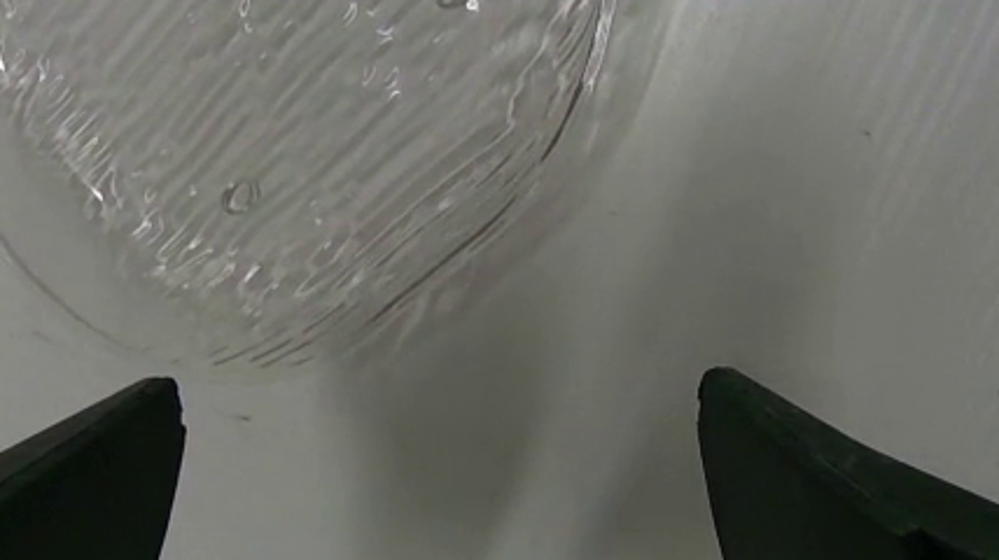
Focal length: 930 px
1. Let me know the depth of the lone plate near x=236, y=33. Give it in centimeters.
17
2. left shift needed to align gripper with the lone plate near x=236, y=33?
Yes
